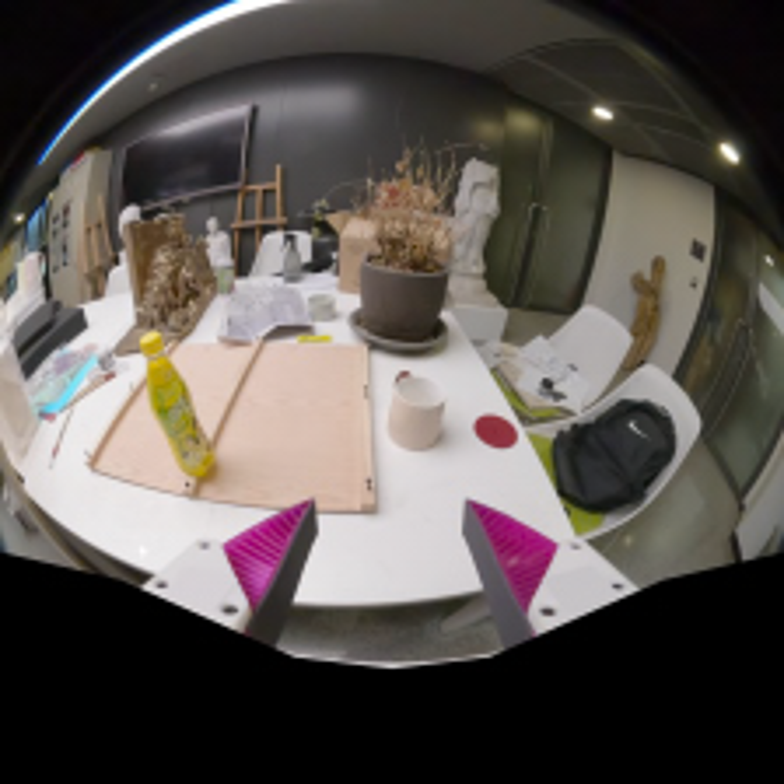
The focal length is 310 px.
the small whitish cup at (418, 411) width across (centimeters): 8
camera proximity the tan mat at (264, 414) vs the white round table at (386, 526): white round table
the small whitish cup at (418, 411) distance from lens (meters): 0.47
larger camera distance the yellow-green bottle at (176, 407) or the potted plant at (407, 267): potted plant
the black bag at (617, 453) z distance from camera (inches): 29
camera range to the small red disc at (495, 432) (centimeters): 57
